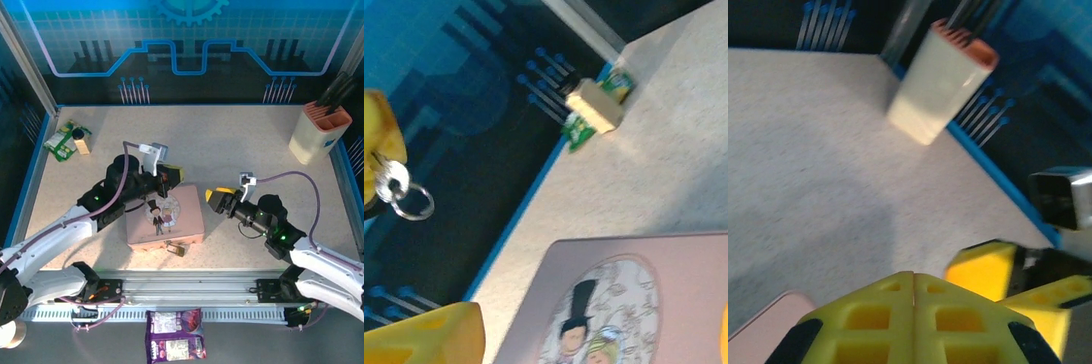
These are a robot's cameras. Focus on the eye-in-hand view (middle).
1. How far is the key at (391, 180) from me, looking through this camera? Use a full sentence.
The key at (391, 180) appears at a camera distance of 14.6 centimeters.
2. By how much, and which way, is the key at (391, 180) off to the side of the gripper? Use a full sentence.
The lateral shift required before the jaws line up with the key at (391, 180) is 7.6 centimeters left.
